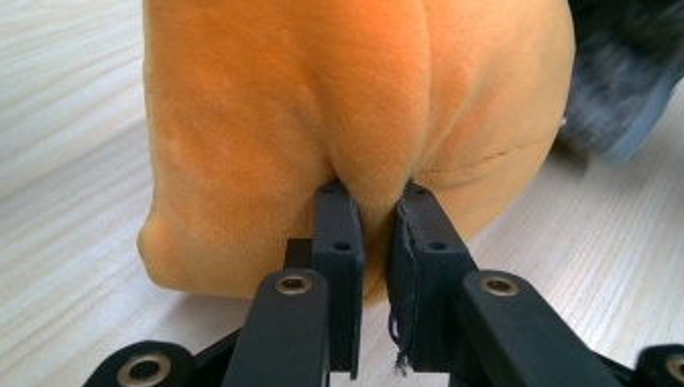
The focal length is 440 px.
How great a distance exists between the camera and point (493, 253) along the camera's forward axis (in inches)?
7.07

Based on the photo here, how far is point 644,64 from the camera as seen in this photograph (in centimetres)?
18.0

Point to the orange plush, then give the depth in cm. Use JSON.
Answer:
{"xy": [349, 104], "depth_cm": 9.1}

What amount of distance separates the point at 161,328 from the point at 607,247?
18.1 centimetres

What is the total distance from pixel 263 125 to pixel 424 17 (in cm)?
3.9

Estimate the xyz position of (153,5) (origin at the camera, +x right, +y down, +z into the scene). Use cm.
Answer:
(-3.9, -3.9, 9.0)

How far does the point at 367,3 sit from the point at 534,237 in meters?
0.141

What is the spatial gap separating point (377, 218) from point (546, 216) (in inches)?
5.06

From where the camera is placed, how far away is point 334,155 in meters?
0.096

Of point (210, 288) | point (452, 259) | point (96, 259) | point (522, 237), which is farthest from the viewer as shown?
point (522, 237)

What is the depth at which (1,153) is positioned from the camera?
0.166m

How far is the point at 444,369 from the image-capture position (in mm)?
81

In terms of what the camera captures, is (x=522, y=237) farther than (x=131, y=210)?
Yes

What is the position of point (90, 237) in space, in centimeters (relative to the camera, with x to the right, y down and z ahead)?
(-8.8, 1.5, 15.3)

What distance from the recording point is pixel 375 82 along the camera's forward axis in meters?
0.095

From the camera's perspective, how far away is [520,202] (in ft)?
0.653

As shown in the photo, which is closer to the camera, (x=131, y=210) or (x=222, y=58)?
(x=222, y=58)

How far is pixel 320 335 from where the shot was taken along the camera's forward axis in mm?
60
